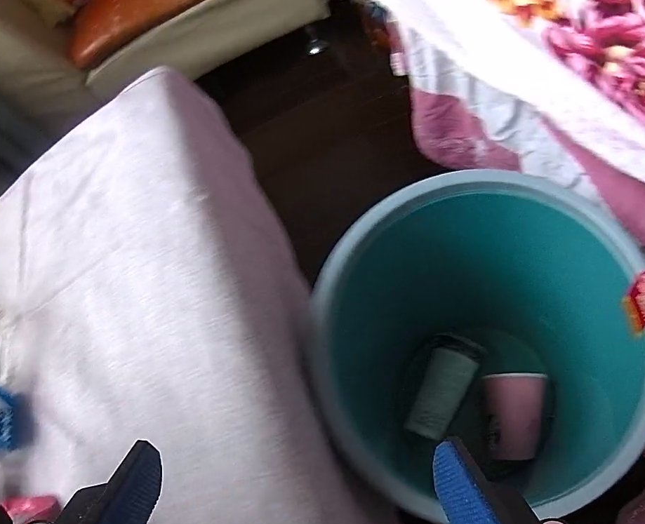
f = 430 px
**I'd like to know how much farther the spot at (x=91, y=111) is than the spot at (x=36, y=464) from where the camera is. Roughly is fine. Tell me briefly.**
It's 77 cm farther away.

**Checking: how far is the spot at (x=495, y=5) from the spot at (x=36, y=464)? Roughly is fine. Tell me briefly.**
It comes to 50 cm.

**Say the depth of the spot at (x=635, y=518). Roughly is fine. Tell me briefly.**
It's roughly 32 cm from the lens.

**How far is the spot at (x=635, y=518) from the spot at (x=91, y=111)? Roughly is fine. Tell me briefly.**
Approximately 136 cm.

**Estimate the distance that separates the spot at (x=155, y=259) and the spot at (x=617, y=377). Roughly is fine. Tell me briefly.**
I get 34 cm.

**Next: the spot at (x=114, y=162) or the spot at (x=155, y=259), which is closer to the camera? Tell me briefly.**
The spot at (x=155, y=259) is closer.

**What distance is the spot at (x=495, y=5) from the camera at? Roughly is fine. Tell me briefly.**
Its depth is about 30 cm.

